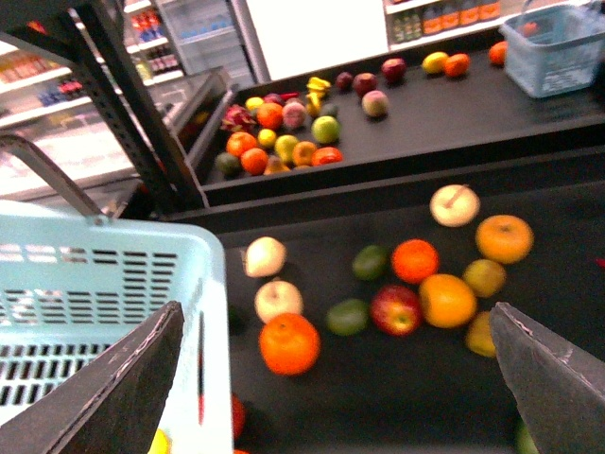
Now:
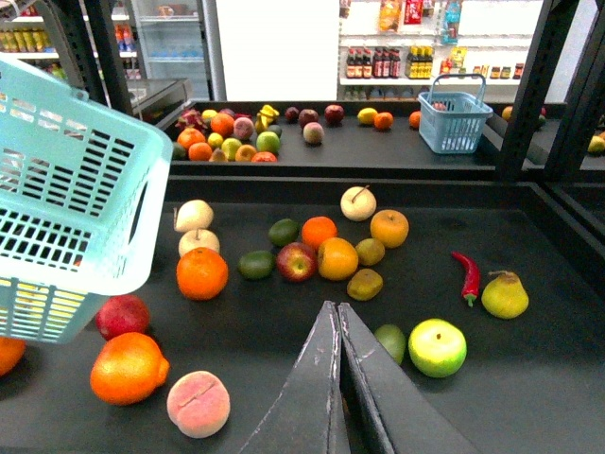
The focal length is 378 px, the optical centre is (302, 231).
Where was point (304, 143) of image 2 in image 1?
[367, 117]
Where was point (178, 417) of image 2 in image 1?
out of view
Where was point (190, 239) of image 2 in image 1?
[267, 298]
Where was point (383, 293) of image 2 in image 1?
hidden
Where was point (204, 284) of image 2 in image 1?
[296, 360]
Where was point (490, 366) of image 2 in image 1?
out of view
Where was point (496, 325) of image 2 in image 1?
out of view
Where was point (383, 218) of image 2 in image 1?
[494, 228]
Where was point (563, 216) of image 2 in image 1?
out of view
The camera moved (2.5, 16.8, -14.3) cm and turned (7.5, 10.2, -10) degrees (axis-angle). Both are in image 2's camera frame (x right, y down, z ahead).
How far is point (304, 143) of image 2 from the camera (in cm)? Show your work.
In image 1: (367, 117)
Lens distortion: small
Without the rotation = (367, 117) rotated by (-7.5, -10.2, 10) degrees = (312, 177)
Shift in y = 177 - 143 = 34 px
Pixels from centre = 177 - 231 = -54 px
Depth = (focal length · move down - pixels from centre · move ahead) / shift = (378 · 16.8 - (-54) · (-14.3)) / 34 = (6350.4 - 772.2) / 34 = 5578.2 / 34 = 164.1 cm
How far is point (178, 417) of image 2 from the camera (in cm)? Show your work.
In image 1: out of view, so can't triangulate
Depth ≈ 47.6 cm
